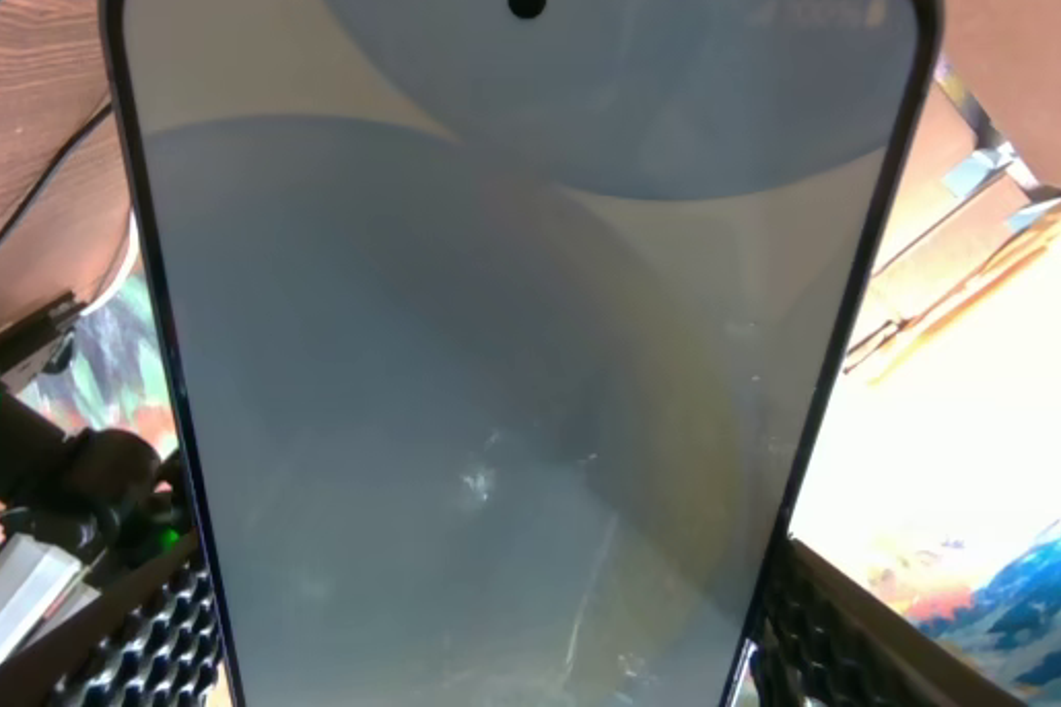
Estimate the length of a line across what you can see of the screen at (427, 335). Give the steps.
Actual size: about 7.7 cm
Endpoints: (159, 335), (847, 335)
Apparent size = 847 - 159 = 688 px
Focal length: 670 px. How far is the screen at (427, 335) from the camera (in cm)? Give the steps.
Depth = focal length * actual size / apparent size = 670 * 7.7 / 688 = 7.5 cm
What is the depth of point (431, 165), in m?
0.068
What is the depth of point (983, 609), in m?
1.210
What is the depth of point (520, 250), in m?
0.071
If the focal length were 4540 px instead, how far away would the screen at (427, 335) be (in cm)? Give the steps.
Depth = focal length * actual size / apparent size = 4540 * 7.7 / 688 = 50.8 cm
